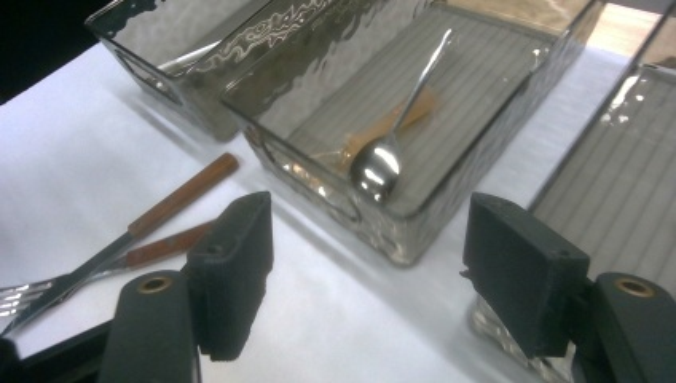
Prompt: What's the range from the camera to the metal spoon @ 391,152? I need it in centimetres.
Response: about 25.3 centimetres

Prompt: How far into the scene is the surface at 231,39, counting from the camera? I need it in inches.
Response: about 10.0 inches

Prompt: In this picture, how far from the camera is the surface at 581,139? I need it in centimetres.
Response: about 24.5 centimetres

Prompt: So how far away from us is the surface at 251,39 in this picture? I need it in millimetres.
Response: about 267 millimetres

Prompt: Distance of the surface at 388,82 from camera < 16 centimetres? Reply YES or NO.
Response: NO

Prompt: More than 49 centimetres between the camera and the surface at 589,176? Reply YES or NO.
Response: NO

